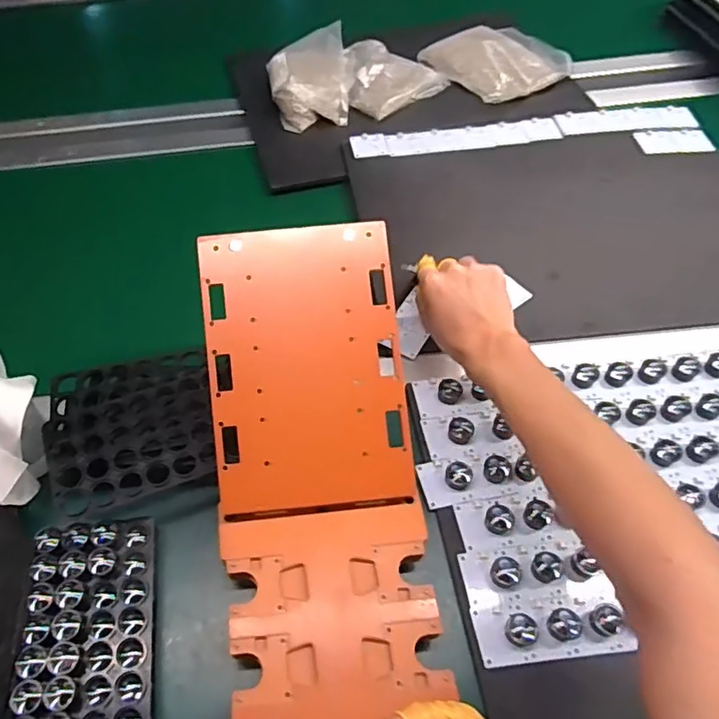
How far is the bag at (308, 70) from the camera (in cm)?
81.7
